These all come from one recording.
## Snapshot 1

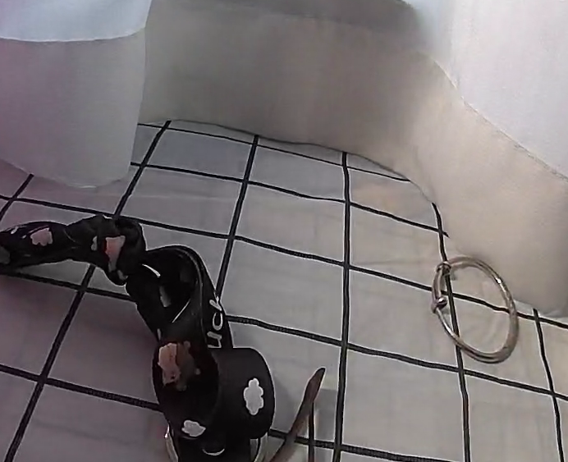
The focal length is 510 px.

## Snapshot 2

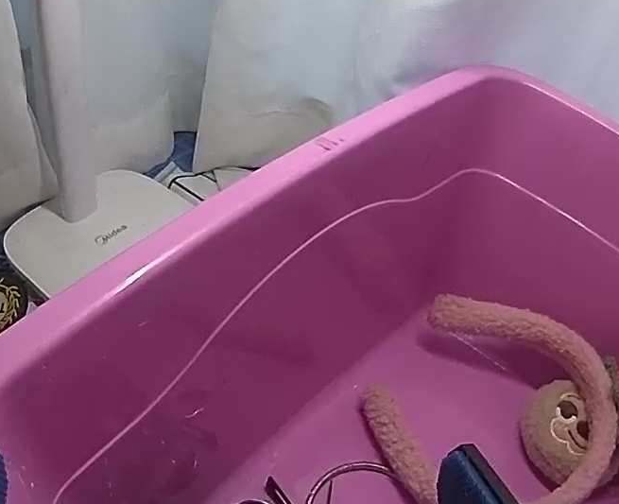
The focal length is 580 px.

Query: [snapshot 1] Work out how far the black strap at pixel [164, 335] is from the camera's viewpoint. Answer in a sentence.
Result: Its depth is about 13.5 cm.
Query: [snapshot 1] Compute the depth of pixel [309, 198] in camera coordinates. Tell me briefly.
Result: Roughly 22.9 cm.
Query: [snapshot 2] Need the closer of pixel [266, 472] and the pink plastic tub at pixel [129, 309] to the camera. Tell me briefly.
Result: The pink plastic tub at pixel [129, 309], I think.
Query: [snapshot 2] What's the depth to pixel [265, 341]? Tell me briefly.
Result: Estimated at 25.3 cm.
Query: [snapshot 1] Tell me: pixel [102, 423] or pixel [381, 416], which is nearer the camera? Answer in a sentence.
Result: Pixel [102, 423] is closer to the camera.
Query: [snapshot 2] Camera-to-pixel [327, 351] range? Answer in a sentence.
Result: The depth is 31.9 cm.
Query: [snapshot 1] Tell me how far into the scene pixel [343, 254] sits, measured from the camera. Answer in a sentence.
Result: The depth is 20.6 cm.
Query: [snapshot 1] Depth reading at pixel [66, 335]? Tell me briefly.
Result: About 15.0 cm.
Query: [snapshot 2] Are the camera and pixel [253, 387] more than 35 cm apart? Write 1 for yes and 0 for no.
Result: 0
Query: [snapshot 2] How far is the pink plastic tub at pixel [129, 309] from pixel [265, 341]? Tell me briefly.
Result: 9.8 cm
